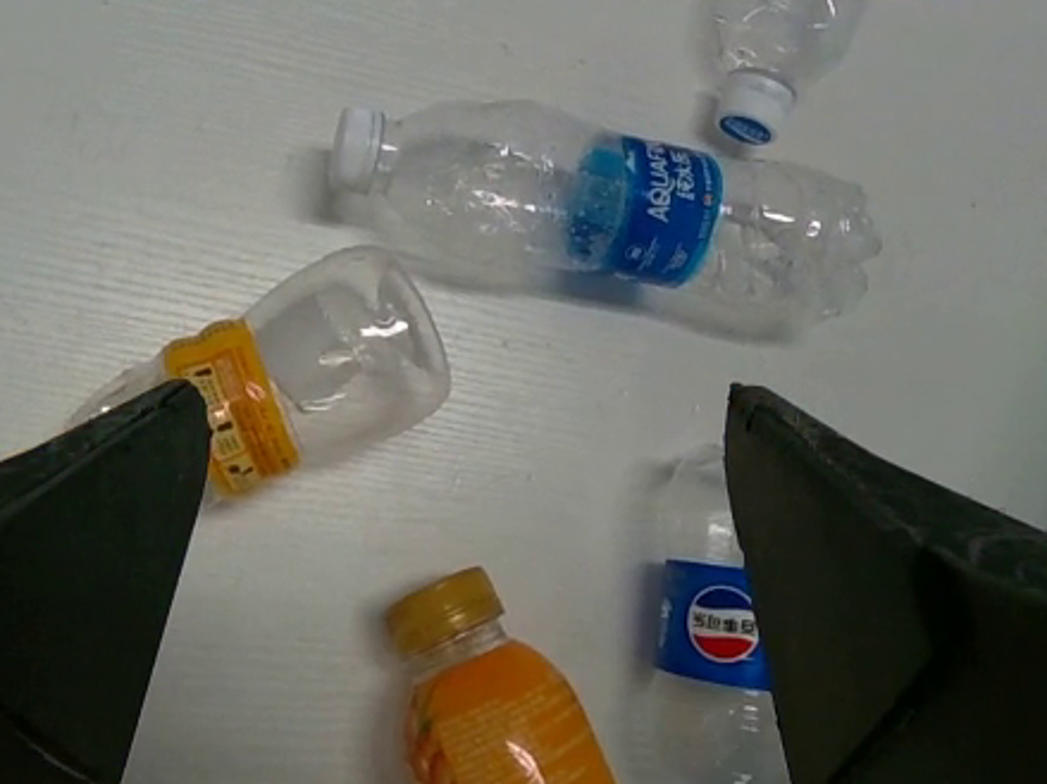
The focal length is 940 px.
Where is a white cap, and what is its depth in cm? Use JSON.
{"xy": [754, 101], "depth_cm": 41.7}
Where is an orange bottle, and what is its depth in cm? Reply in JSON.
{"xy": [504, 756], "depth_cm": 29.3}
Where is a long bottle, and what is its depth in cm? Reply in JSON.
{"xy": [516, 194], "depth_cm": 34.5}
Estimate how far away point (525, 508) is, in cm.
37.4
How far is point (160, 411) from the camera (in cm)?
13.1
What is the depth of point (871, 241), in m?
0.385
